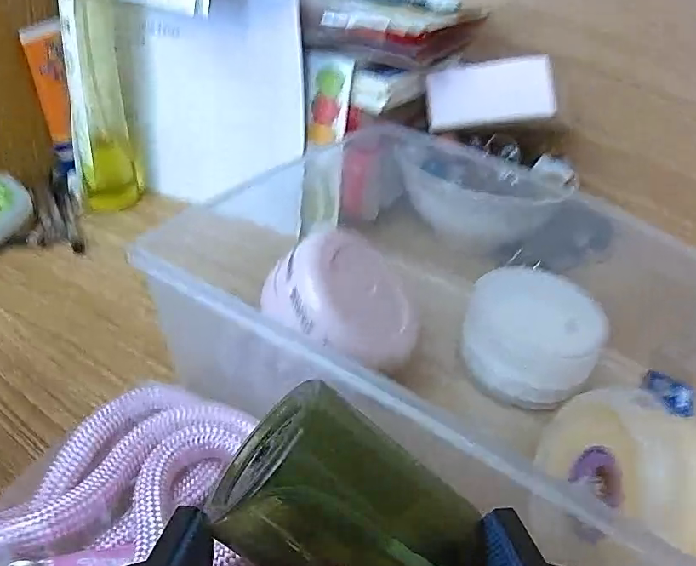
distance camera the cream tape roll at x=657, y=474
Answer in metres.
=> Roughly 0.112 m.
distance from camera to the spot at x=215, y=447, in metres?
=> Roughly 0.156 m.
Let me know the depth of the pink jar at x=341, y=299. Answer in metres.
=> Roughly 0.189 m.
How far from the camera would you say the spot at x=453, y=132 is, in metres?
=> Roughly 0.288 m.
